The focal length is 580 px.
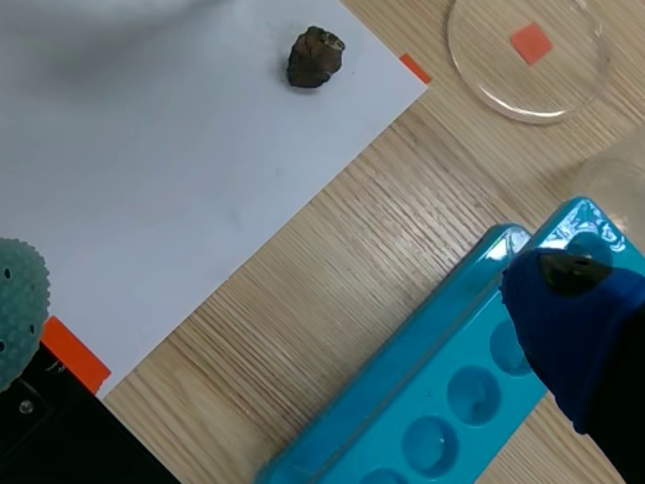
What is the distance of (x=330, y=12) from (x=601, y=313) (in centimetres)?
25.1

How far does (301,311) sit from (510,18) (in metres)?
0.198

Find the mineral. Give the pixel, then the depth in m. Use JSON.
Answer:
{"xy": [315, 56], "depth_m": 0.266}

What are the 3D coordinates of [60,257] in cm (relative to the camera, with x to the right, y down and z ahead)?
(-11.3, 0.7, 24.9)

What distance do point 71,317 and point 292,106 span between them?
0.459ft

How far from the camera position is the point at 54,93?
0.264m

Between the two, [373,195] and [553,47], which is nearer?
[373,195]

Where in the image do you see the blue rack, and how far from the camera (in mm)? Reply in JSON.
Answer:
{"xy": [440, 434], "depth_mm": 210}

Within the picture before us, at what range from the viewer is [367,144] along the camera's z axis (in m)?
0.284

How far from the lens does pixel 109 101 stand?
0.878ft

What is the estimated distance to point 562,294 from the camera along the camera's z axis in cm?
9.4

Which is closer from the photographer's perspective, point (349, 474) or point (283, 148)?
point (349, 474)

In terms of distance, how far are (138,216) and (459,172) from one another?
0.512 feet

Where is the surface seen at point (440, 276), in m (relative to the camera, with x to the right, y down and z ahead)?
(0.057, 0.017, 0.275)

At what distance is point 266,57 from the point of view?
0.286 meters

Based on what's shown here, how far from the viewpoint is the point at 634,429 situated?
0.261 ft

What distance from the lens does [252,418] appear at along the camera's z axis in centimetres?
24.7

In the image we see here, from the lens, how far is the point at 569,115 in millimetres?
307

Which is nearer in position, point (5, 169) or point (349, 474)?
point (349, 474)
